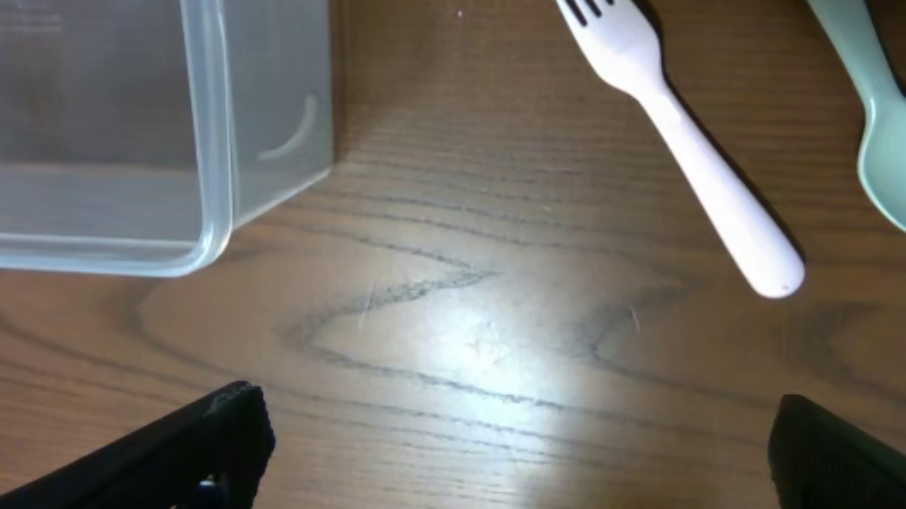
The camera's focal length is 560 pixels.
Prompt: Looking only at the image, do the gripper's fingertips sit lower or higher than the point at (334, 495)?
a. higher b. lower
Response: a

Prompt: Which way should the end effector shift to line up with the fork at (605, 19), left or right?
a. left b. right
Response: b

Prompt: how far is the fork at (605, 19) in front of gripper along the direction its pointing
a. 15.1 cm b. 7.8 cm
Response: a

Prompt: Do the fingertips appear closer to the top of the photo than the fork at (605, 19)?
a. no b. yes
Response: a

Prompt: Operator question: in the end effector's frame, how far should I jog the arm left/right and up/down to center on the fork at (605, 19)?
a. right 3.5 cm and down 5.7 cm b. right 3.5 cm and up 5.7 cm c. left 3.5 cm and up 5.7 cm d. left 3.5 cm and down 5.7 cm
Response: b

